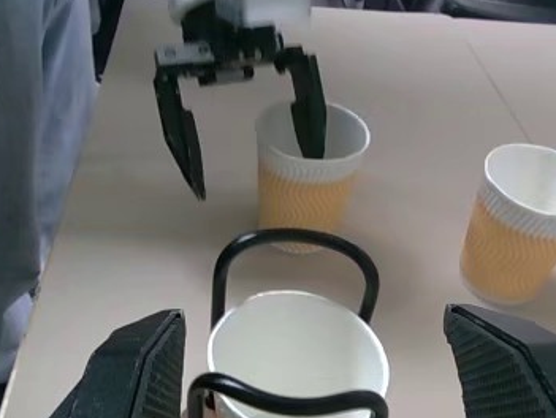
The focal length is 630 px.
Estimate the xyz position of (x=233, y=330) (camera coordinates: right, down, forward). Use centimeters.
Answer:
(-1.9, 5.1, 25.7)

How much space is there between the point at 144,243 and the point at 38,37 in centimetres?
39.4

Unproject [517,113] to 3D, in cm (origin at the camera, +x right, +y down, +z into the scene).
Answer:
(23.1, -9.2, 61.9)

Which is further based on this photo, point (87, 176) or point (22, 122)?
point (22, 122)

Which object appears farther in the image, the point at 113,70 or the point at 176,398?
the point at 113,70

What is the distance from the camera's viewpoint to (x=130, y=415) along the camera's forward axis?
0.230 feet

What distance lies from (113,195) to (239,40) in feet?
0.517

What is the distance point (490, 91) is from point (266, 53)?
1.182 ft

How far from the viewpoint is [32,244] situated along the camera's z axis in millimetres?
842

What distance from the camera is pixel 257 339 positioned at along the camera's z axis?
0.264m

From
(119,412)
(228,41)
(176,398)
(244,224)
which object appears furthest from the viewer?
(244,224)

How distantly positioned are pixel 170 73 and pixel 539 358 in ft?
1.012

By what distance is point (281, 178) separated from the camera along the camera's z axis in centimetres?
39.0

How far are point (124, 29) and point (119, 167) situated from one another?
0.925ft

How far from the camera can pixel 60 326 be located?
35.6 cm

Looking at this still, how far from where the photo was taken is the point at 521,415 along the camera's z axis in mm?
77

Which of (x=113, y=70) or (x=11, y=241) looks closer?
(x=113, y=70)

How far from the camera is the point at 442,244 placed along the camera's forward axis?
1.482 feet

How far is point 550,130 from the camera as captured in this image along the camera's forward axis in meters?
0.600

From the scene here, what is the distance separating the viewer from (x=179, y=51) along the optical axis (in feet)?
1.169

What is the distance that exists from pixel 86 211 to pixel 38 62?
0.356m

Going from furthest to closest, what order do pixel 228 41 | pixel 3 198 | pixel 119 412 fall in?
1. pixel 3 198
2. pixel 228 41
3. pixel 119 412

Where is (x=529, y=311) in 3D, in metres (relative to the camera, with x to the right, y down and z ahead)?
(0.165, 0.067, 0.412)
